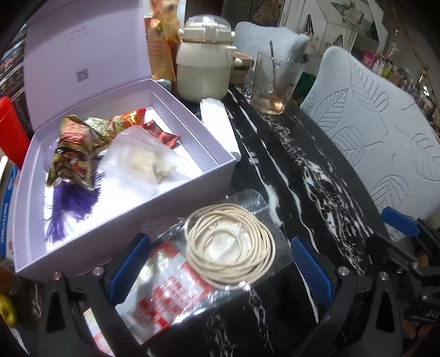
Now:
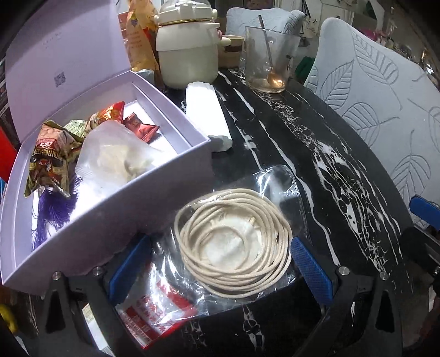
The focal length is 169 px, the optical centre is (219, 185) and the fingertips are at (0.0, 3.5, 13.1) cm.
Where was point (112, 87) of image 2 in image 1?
[133, 91]
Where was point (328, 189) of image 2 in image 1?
[313, 199]
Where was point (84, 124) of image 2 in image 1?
[103, 123]
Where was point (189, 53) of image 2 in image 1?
[207, 72]
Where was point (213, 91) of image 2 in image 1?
[223, 109]
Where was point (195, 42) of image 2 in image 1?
[213, 63]
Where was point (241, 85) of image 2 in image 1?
[246, 104]
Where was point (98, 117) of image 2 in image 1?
[122, 120]
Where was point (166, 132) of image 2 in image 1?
[186, 142]
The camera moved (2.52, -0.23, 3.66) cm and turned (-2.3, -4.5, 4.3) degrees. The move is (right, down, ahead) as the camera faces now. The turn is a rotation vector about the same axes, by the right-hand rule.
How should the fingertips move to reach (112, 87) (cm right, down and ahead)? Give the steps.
Same point in image 1: (133, 91)
Lens distortion: too large to triangulate
Depth by eye ≈ 18.1 cm
Right of the camera ≈ -15.8 cm
Down from the camera ≈ -14.6 cm
Offset = (right, down, depth) - fingertips = (-15.8, -14.6, 18.1) - (0.0, 3.5, 13.1) = (-15.8, -18.1, 5.0) cm
Between the fingers? no
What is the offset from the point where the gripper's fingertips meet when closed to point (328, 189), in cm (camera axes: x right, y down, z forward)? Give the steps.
Same point in image 1: (313, 199)
Lens distortion: too large to triangulate
Depth by eye ≈ 14.1 cm
Right of the camera ≈ 10.8 cm
Down from the camera ≈ 0.3 cm
Offset = (right, down, depth) - fingertips = (10.8, 0.3, 14.1) - (0.0, 3.5, 13.1) = (10.8, -3.2, 1.0) cm
Between the fingers? no
